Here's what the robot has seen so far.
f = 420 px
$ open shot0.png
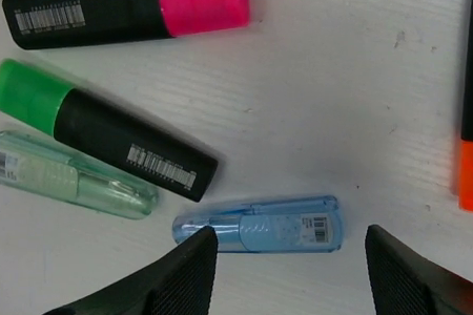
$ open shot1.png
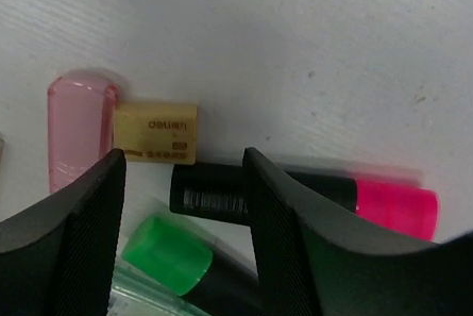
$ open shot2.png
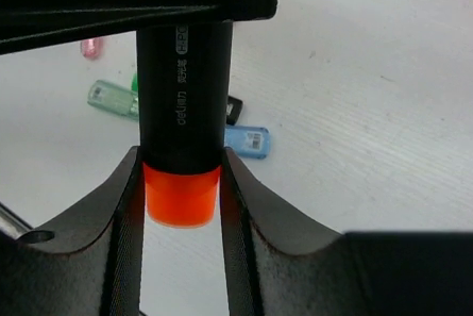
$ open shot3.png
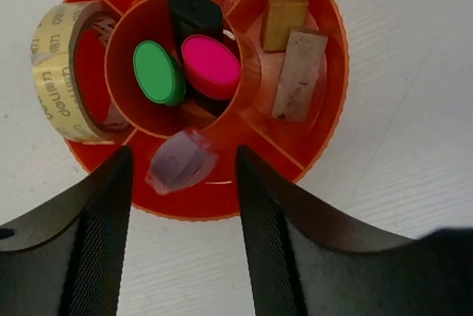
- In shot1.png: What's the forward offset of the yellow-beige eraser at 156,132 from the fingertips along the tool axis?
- 1.1 cm.
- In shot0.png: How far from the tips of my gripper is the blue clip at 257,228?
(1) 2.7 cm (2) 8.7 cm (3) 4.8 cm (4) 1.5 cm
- (3) 4.8 cm
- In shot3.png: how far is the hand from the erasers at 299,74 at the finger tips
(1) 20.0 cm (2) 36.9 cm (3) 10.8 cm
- (3) 10.8 cm
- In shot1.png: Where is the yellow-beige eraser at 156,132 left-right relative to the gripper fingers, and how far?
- Left 1.1 cm.
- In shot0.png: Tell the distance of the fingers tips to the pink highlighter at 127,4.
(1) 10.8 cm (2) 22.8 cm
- (1) 10.8 cm
